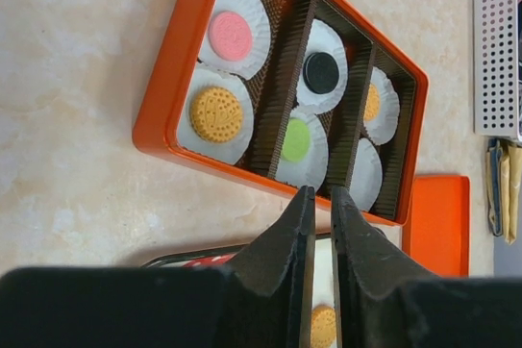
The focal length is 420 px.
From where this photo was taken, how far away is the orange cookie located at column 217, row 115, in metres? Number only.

0.36

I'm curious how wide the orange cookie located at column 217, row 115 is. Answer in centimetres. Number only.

5

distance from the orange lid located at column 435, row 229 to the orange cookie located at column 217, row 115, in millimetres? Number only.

456

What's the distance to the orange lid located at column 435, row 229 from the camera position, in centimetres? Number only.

68

